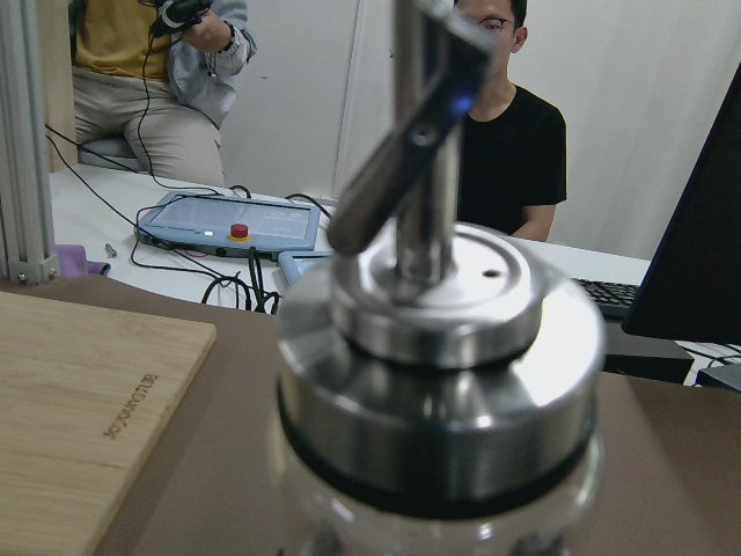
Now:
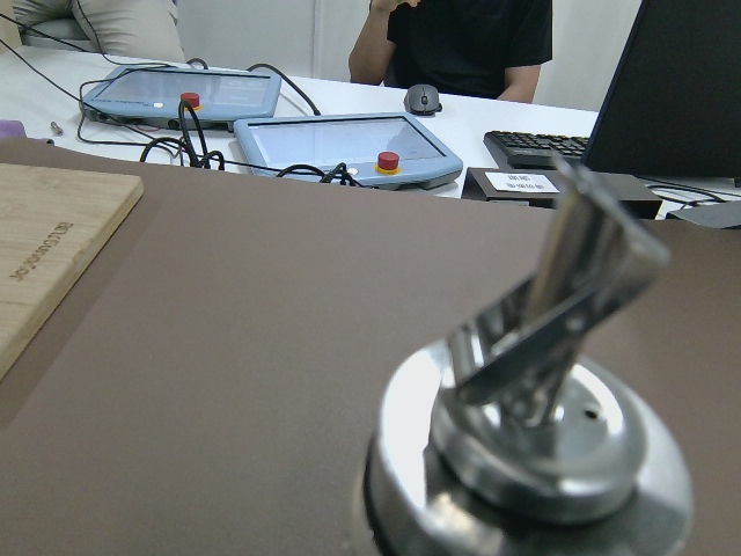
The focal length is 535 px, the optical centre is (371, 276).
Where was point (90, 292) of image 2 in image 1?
[174, 450]
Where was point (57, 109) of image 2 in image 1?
[110, 230]
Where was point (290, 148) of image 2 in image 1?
hidden
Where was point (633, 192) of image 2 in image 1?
[663, 350]
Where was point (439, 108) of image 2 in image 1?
hidden
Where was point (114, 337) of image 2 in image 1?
[200, 504]
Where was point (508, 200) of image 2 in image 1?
hidden
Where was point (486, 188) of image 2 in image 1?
hidden
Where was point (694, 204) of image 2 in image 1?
[723, 360]
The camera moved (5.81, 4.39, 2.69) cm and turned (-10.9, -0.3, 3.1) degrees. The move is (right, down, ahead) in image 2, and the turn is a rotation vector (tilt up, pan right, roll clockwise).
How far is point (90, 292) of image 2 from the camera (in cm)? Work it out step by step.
Match in image 1: (174, 450)
Lens distortion: small
Without the rotation = (174, 450) rotated by (10.9, 0.3, -3.1) degrees = (192, 352)
Shift in x = 192 - 90 = 102 px
Pixels from centre = 192 - 371 = -179 px
Depth = (focal length * move right - pixels from centre * move ahead) / shift = (535 * 5.81 - (-179) * 2.69) / 102 = (3108.35 - (-481.51)) / 102 = 3589.86 / 102 = 35.2 cm
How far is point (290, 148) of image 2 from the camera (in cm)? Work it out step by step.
Match in image 1: hidden, so can't triangulate
Depth by eye: about 75.5 cm
